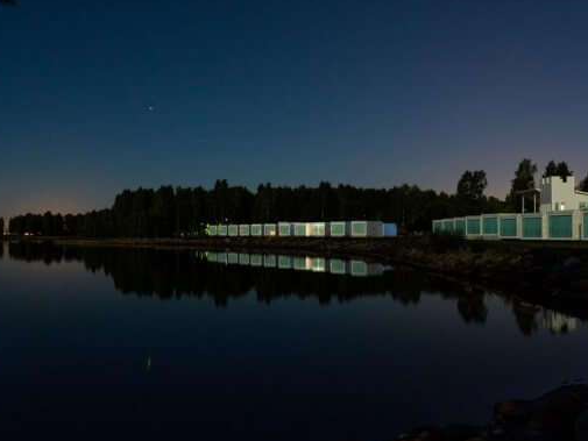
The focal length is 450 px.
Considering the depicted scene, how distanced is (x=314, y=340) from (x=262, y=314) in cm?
591

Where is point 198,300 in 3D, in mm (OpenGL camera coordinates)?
(-5898, -4953, -27480)

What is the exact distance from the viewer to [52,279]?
1611 inches

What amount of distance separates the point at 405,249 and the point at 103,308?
39.6 metres

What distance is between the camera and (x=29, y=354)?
15.6 metres

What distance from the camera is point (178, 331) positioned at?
63.3ft

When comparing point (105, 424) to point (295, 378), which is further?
point (295, 378)

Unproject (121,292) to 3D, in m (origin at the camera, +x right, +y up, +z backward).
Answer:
(-12.34, -5.18, -31.56)

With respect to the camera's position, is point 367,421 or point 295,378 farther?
point 295,378

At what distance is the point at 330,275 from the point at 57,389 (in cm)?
3075

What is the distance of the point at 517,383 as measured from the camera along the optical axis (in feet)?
41.3

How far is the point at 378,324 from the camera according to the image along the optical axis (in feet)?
68.4

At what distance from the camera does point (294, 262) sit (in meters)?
58.0

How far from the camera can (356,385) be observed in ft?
40.0

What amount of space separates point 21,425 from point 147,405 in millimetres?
2708

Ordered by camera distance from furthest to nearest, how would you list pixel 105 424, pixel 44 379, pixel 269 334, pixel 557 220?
pixel 557 220 > pixel 269 334 > pixel 44 379 > pixel 105 424

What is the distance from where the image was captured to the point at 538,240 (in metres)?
44.6

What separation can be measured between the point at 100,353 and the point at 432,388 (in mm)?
11077

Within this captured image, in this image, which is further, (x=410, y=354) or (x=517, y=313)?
(x=517, y=313)

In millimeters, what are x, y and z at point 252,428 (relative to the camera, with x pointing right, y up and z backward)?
(-891, -4374, -9446)

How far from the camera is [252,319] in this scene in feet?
71.6

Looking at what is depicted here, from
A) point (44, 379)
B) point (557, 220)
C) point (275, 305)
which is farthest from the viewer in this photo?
point (557, 220)

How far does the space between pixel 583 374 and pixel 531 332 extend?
4.85m
